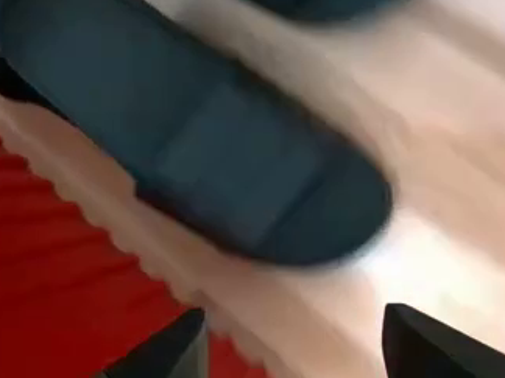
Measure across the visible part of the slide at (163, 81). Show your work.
Physical span ≈ 8.4 cm
Edge pixels: (110, 156), (195, 37)
Span in the image = √((195 - 110)² + (156 - 37)²) = 146 px
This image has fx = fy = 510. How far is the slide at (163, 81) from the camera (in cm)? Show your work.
Depth = focal length × physical span / span in the image = 510 × 8.4 / 146 = 29.3 cm
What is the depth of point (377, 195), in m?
0.30
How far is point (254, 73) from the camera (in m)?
0.33
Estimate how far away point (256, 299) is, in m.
0.36
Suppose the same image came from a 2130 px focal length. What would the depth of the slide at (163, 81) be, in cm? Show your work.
Depth = focal length × physical span / span in the image = 2130 × 8.4 / 146 = 122.5 cm
